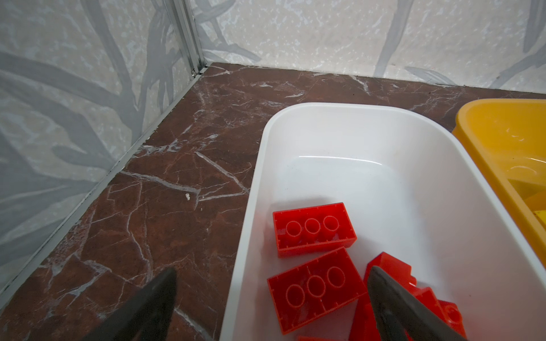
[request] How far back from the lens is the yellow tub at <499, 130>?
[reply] 20.0 cm.
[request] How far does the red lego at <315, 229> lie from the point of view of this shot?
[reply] The camera is 16.2 cm from the red lego at <315, 229>.
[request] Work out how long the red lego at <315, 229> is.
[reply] It comes to about 6.4 cm.
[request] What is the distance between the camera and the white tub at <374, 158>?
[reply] 22.0 cm.
